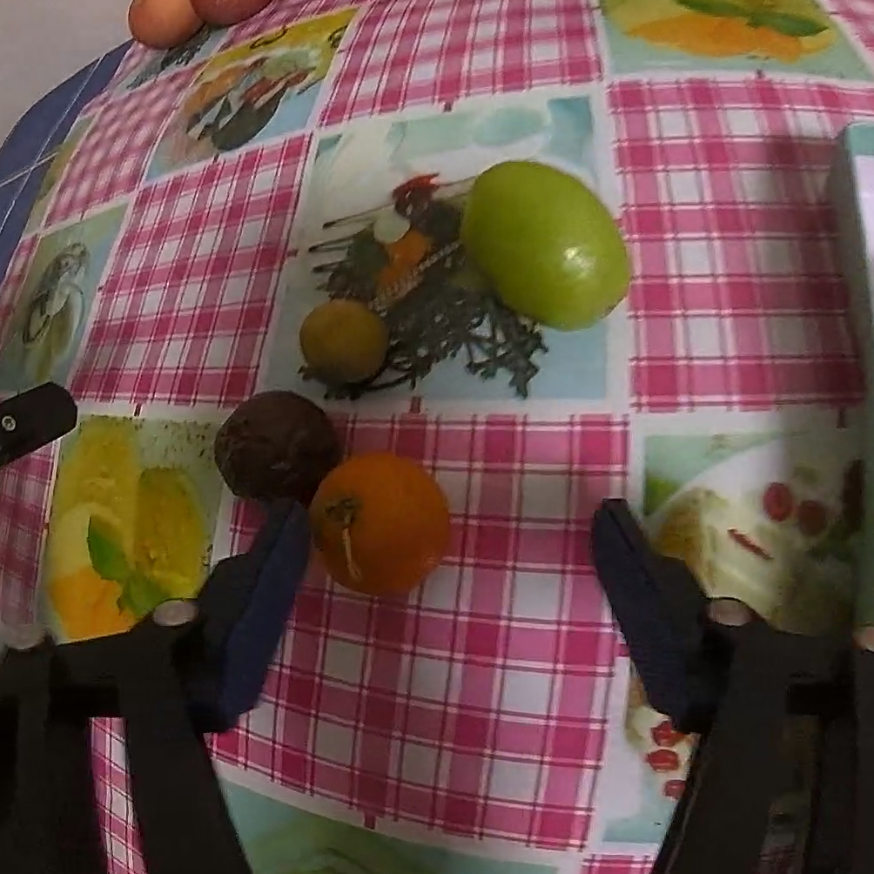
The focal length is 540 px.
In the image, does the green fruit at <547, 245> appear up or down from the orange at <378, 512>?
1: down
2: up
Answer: 2: up
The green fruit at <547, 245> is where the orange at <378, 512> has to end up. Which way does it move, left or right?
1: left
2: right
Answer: 2: right
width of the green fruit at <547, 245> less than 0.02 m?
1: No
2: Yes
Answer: 1: No
